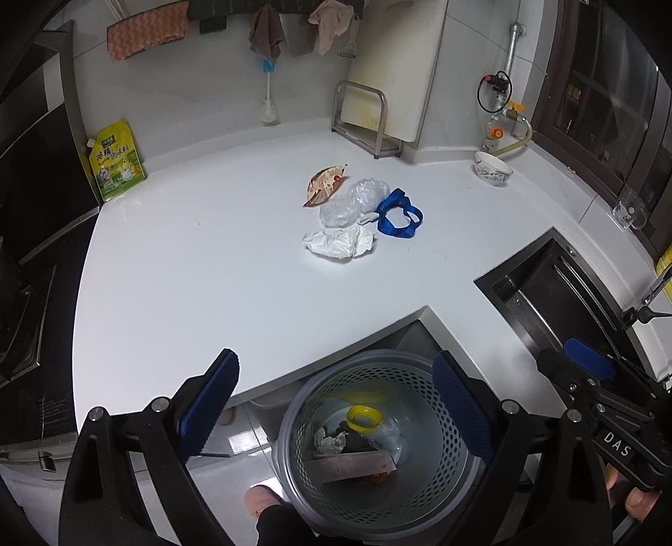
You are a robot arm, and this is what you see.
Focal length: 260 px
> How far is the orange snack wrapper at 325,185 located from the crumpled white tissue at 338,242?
~15.0 cm
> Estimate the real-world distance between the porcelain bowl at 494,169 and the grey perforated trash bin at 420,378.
~53.5 cm
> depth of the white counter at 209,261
~32.4 cm
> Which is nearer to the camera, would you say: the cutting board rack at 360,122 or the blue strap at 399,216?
the blue strap
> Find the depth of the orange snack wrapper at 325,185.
~42.7 cm
